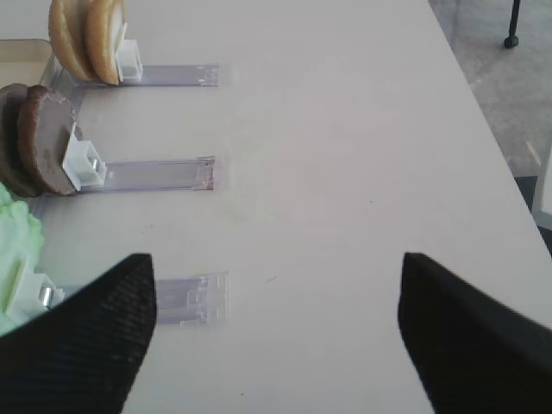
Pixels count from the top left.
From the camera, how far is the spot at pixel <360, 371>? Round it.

Estimated at 0.30 m.

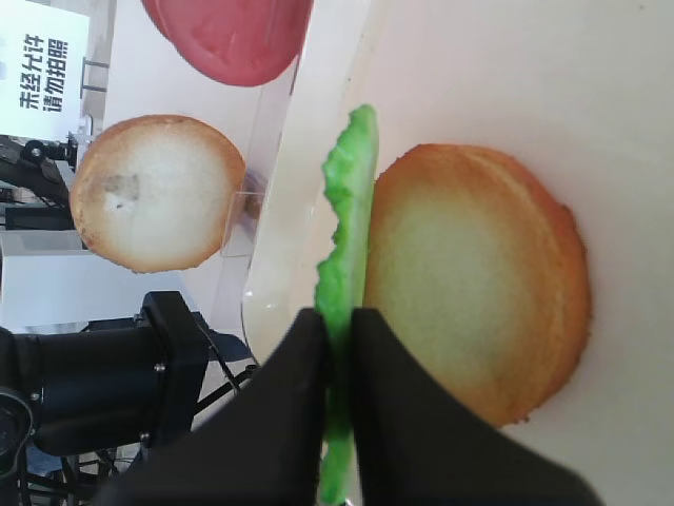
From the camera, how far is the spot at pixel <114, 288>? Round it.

Estimated at 0.90 m.

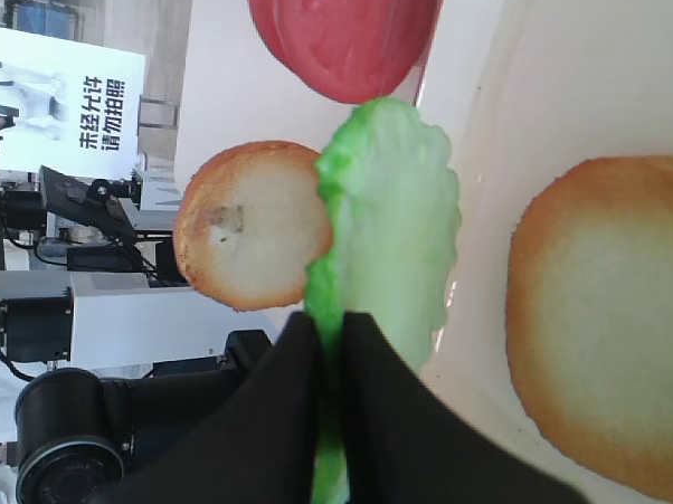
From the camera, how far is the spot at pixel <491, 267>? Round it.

Estimated at 0.22 m.

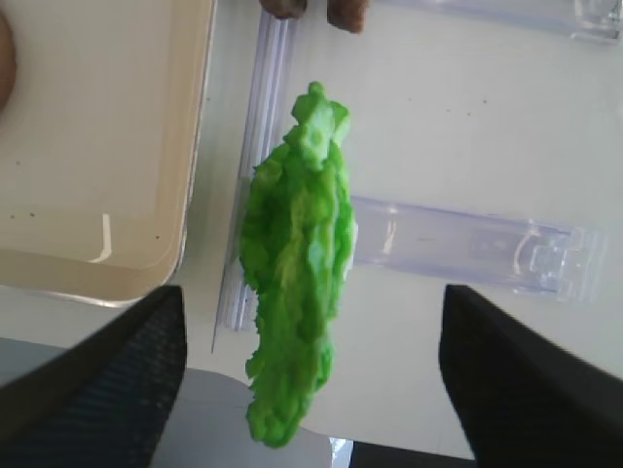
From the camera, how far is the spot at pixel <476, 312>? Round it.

Estimated at 0.10 m.

